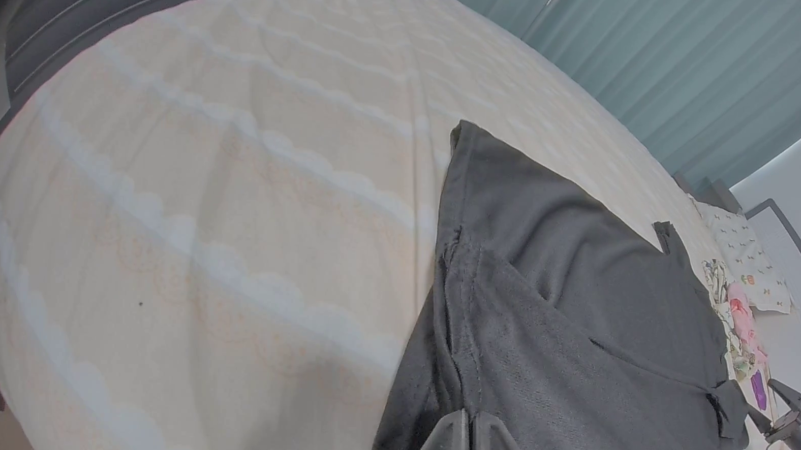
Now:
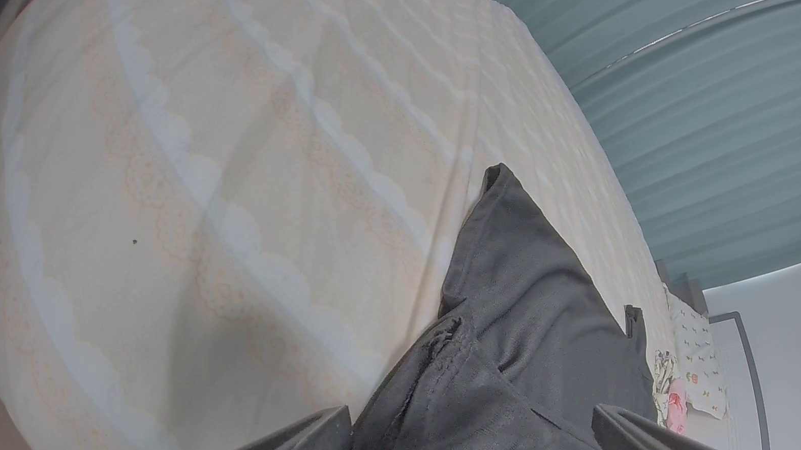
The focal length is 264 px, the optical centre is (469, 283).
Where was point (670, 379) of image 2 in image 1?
[725, 286]
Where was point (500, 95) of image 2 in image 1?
[445, 64]
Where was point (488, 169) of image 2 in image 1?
[452, 131]
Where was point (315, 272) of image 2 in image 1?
[303, 276]
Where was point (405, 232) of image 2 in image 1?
[383, 214]
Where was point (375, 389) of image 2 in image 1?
[395, 369]
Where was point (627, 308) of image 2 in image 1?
[656, 225]
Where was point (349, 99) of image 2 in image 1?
[292, 120]
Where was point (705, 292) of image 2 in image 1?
[732, 190]
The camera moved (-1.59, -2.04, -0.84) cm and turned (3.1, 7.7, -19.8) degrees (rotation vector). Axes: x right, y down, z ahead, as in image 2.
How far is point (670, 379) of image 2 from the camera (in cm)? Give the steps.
Match in image 1: (725, 286)
Lens distortion: too large to triangulate
Depth: about 59.0 cm
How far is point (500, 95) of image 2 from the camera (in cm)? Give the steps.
Match in image 1: (445, 64)
Lens distortion: too large to triangulate
Depth: about 32.1 cm
